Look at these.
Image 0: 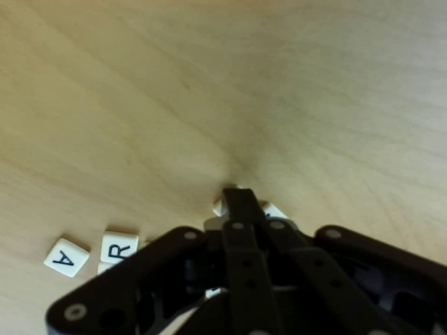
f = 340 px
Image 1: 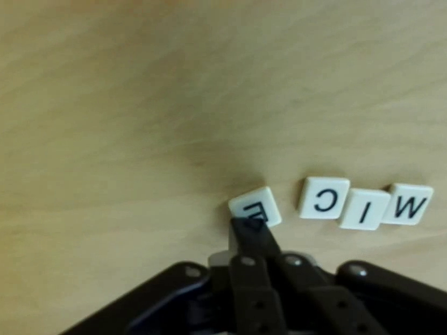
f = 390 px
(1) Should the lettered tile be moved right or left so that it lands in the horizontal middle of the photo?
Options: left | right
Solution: left
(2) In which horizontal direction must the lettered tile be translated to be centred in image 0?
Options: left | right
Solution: right
